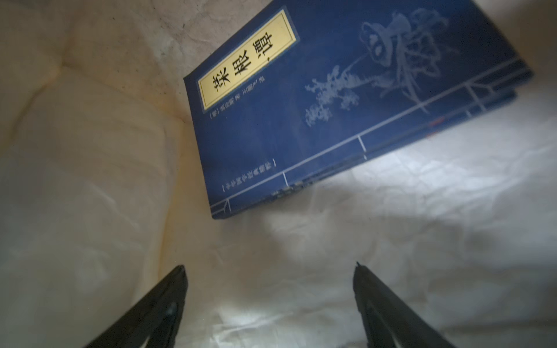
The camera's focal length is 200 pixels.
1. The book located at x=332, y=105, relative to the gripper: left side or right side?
right
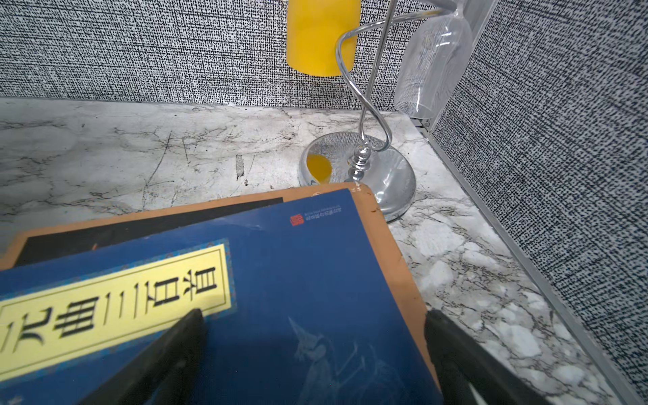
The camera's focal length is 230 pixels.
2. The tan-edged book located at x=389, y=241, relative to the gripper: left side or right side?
right
